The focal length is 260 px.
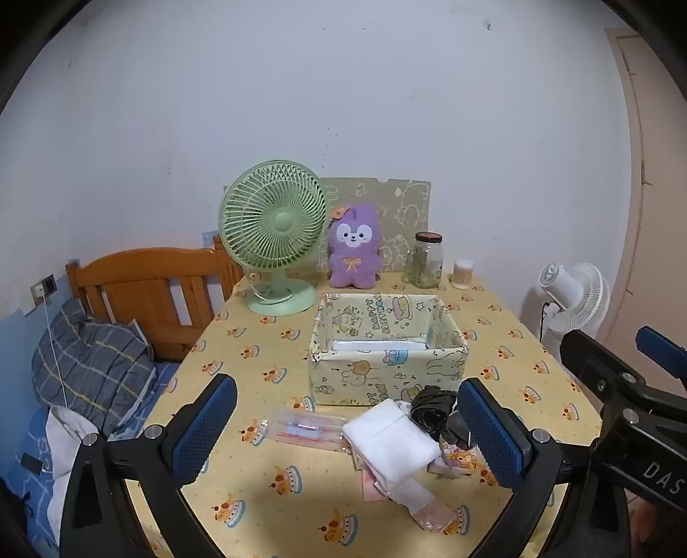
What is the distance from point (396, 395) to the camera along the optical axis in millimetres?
325

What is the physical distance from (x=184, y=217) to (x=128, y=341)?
493 millimetres

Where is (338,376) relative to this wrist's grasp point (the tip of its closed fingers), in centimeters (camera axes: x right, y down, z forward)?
(-1.0, 5.7, 17.6)

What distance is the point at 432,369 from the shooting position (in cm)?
30.5

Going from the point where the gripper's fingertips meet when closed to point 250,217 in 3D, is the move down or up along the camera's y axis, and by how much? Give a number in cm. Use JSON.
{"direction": "up", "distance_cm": 17.8}

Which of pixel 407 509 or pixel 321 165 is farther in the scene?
pixel 321 165

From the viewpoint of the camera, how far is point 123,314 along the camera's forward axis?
0.796 m

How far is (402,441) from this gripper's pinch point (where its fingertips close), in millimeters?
156

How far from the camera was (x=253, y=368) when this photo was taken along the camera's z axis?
1.344ft

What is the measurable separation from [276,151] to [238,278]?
1.281ft

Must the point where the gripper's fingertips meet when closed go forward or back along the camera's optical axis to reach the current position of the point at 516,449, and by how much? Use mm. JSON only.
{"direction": "back", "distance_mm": 72}

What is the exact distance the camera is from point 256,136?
597mm

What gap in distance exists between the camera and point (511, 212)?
703mm

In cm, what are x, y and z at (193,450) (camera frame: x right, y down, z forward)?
(-4.9, 4.8, 6.4)

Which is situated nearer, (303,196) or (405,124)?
(303,196)

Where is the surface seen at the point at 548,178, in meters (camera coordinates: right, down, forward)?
(0.697, -0.420, 0.641)

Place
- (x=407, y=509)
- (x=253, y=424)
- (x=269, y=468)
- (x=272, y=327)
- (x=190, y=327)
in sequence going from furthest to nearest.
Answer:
(x=190, y=327)
(x=272, y=327)
(x=253, y=424)
(x=269, y=468)
(x=407, y=509)

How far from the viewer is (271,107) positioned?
562 millimetres

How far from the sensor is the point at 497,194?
679 mm

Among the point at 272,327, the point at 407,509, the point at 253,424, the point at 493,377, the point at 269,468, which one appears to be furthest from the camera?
the point at 272,327

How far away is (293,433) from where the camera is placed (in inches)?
11.11

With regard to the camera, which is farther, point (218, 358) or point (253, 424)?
point (218, 358)

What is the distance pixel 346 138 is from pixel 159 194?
606 mm

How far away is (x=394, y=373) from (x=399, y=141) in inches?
24.21

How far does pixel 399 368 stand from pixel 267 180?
1.207 feet

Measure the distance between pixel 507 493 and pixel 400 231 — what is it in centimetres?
68.3

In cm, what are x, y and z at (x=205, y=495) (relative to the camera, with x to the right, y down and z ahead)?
(-15.6, 21.6, 20.2)
